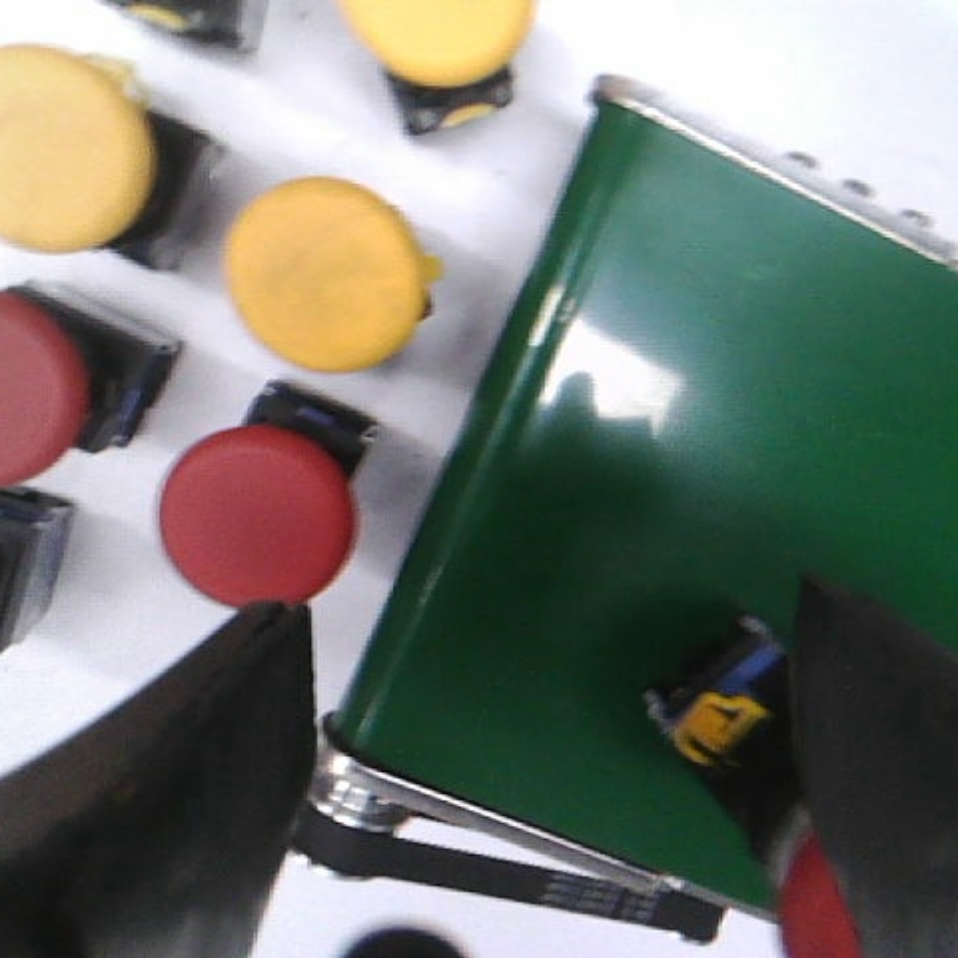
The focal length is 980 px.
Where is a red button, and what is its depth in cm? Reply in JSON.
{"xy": [256, 499], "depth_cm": 19.3}
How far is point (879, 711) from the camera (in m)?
0.101
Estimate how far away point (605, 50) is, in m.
0.260
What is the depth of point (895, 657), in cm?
10.0
